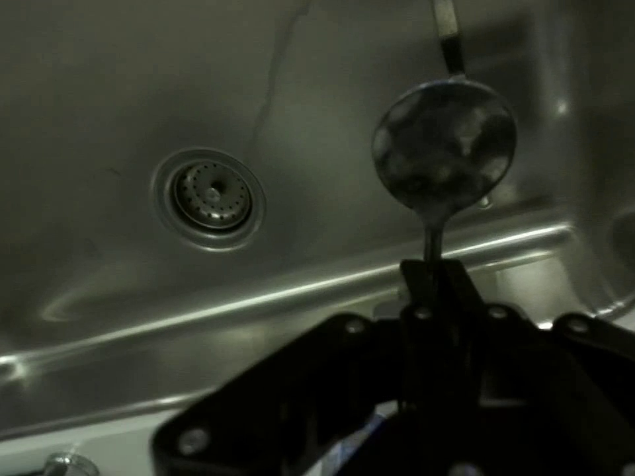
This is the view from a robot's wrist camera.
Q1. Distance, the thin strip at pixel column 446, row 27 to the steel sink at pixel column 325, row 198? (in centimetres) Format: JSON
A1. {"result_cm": 18.5}

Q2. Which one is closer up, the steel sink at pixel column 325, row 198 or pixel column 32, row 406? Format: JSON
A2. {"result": "steel sink at pixel column 325, row 198"}

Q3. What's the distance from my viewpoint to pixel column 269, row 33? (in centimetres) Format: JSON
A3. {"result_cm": 39.2}

